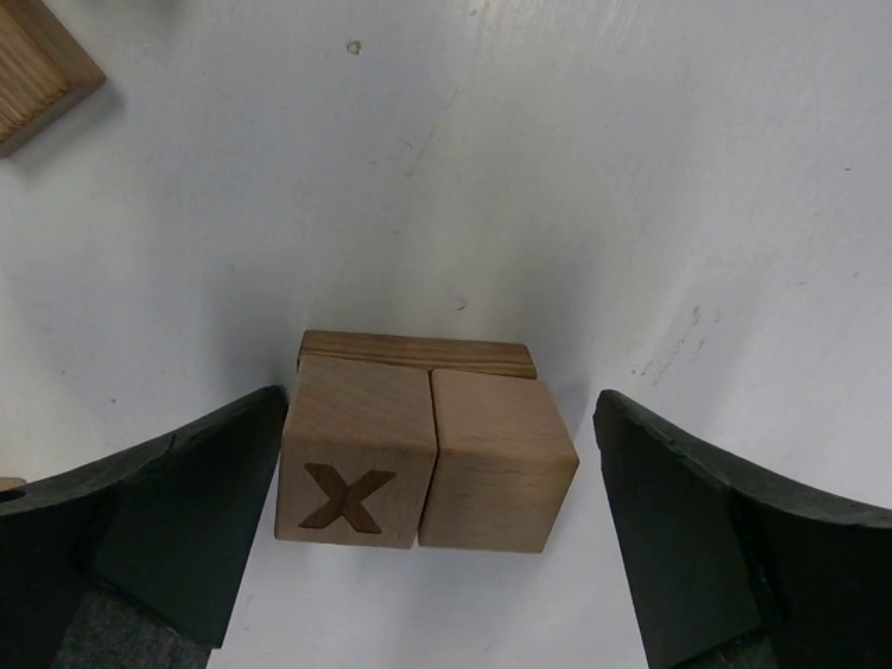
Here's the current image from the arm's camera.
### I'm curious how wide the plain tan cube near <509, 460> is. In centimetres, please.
2.9

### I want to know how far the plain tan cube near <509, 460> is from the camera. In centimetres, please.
11.1

